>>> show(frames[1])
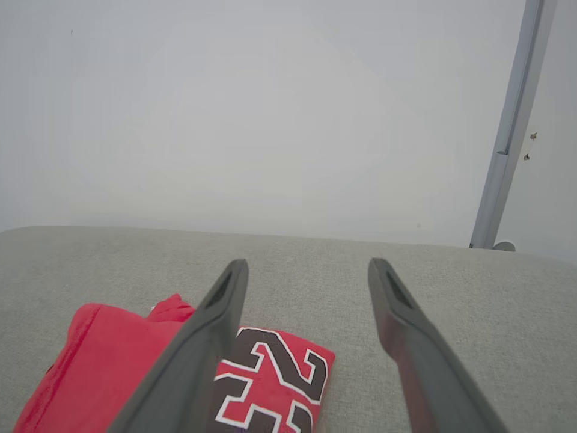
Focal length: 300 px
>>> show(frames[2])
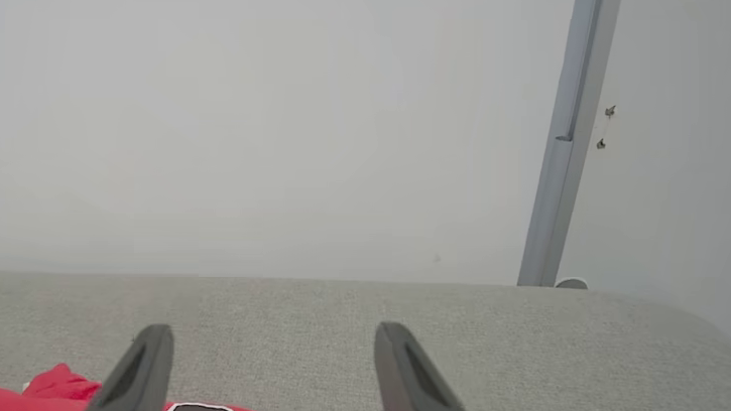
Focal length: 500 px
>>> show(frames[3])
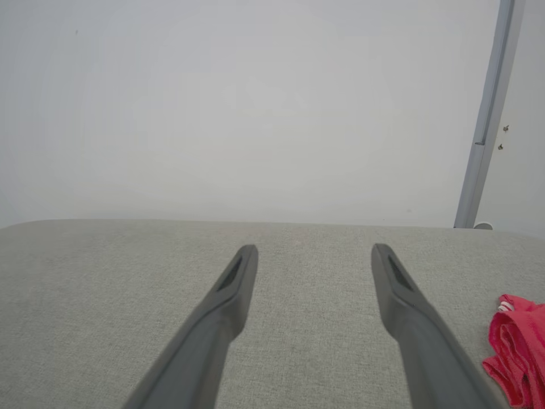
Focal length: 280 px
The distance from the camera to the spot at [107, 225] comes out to 543 millimeters.
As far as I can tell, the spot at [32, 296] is 371 millimeters from the camera.
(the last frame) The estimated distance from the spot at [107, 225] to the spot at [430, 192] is 638 millimeters.
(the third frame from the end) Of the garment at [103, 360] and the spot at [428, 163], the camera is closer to the garment at [103, 360].
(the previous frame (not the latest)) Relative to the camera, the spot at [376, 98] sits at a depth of 579 millimeters.
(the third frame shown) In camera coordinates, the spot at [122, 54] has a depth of 540 millimeters.
